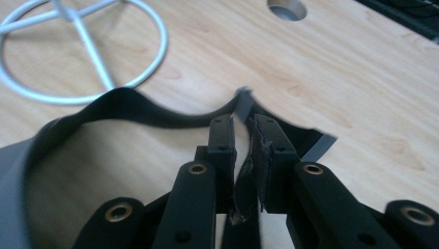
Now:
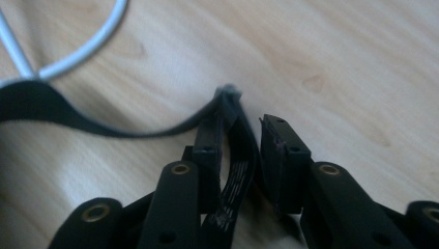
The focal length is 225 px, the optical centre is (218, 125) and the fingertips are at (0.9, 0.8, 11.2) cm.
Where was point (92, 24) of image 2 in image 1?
[145, 60]
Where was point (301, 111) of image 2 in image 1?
[289, 108]
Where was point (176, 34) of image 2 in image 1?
[200, 64]
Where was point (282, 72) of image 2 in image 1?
[272, 84]
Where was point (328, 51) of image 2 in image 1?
[301, 70]
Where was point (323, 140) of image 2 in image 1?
[306, 125]
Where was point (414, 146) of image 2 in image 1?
[368, 127]
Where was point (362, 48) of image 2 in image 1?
[324, 68]
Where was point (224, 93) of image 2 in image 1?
[242, 92]
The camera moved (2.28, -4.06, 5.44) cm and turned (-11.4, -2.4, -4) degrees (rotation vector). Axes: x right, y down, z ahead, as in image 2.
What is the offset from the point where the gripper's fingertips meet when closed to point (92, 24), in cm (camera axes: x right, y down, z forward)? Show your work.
Same point in image 1: (145, 60)
Lens distortion: small
Without the rotation = (145, 60) rotated by (11.4, 2.4, 4) degrees = (156, 4)
Parallax in x = 156 - 92 = 64 px
Pixels from centre = 156 - 218 = -62 px
Depth = (focal length * move right - pixels from centre * move ahead) / parallax = (225 * 2.28 - (-62) * 5.44) / 64 = (513 - (-337.28)) / 64 = 850.28 / 64 = 13.3 cm
Right of the camera = (x - centre x) * depth / focal length = (92 - 218) * 13.3 / 225 = -7.4 cm
Down from the camera = (y - centre y) * depth / focal length = (24 - 125) * 13.3 / 225 = -6.0 cm
Offset = (right, down, depth) - fingertips = (-7.4, -6.0, 13.3) - (0.9, 0.8, 11.2) = (-8.3, -6.8, 2.1) cm
Between the fingers? no
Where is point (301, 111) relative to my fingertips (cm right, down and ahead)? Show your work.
Same point in image 1: (289, 108)
Lens distortion: small
Without the rotation = (289, 108) rotated by (11.4, 2.4, 4) degrees = (305, 67)
Parallax in y = 67 - 111 = -44 px
Pixels from centre = 67 - 125 = -58 px
Depth = (focal length * move down - pixels from centre * move ahead) / parallax = (225 * (-4.06) - (-58) * 5.44) / (-44) = (-913.5 - (-315.52)) / (-44) = -597.98 / (-44) = 13.6 cm
Right of the camera = (x - centre x) * depth / focal length = (301 - 218) * 13.6 / 225 = 5.0 cm
Down from the camera = (y - centre y) * depth / focal length = (111 - 125) * 13.6 / 225 = -0.8 cm
Offset = (right, down, depth) - fingertips = (5.0, -0.8, 13.6) - (0.9, 0.8, 11.2) = (4.1, -1.6, 2.4) cm
Between the fingers? no
